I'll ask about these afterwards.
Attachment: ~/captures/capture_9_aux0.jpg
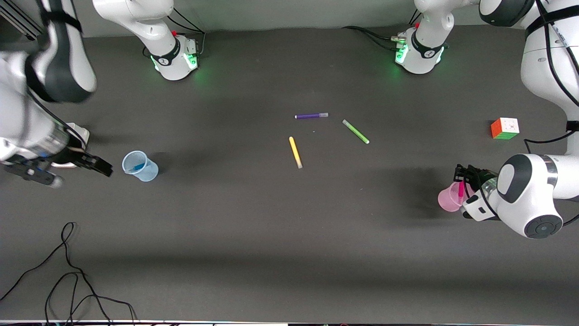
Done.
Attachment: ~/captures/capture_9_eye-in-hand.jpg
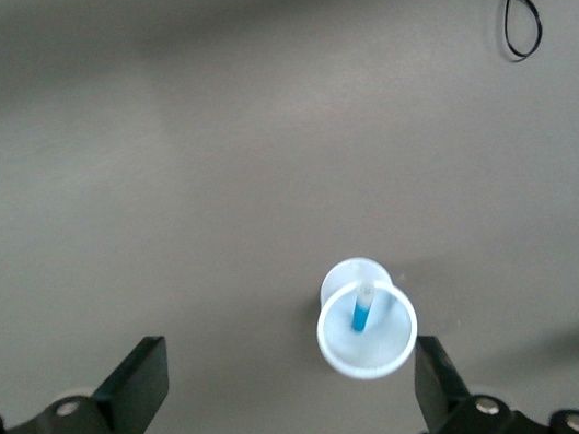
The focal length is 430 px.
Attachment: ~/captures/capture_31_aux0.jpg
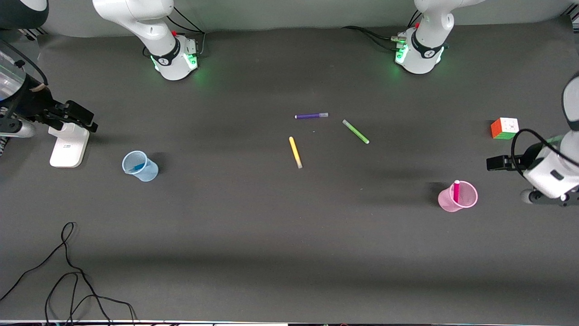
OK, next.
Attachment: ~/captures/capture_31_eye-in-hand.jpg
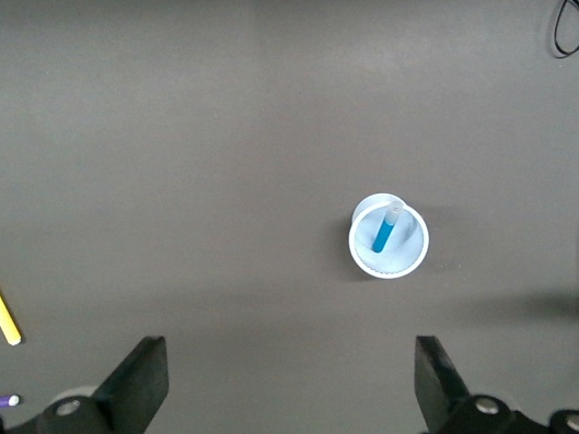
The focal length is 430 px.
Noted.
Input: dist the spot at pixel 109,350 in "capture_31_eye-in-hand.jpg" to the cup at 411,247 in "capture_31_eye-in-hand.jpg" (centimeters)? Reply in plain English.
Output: Between the spot at pixel 109,350 in "capture_31_eye-in-hand.jpg" and the cup at 411,247 in "capture_31_eye-in-hand.jpg", the distance is 46.7 cm.
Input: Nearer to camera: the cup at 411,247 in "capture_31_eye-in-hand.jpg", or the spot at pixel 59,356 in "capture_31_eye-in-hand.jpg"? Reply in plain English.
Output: Of the cup at 411,247 in "capture_31_eye-in-hand.jpg" and the spot at pixel 59,356 in "capture_31_eye-in-hand.jpg", the lower depth value goes to the cup at 411,247 in "capture_31_eye-in-hand.jpg".
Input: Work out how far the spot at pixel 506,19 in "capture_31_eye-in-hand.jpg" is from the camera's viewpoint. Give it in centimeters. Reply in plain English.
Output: In camera coordinates, the spot at pixel 506,19 in "capture_31_eye-in-hand.jpg" has a depth of 51.3 cm.
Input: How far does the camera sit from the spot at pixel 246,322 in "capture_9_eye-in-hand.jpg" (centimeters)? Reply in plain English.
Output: The spot at pixel 246,322 in "capture_9_eye-in-hand.jpg" appears at a camera distance of 48.2 cm.
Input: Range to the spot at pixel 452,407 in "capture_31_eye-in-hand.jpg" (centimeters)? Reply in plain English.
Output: The distance from the camera to the spot at pixel 452,407 in "capture_31_eye-in-hand.jpg" is 11.1 cm.
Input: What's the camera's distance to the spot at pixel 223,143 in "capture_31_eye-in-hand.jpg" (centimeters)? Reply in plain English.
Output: The depth of the spot at pixel 223,143 in "capture_31_eye-in-hand.jpg" is 57.7 cm.
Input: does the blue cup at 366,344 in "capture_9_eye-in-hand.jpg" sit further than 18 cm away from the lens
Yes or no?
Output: Yes
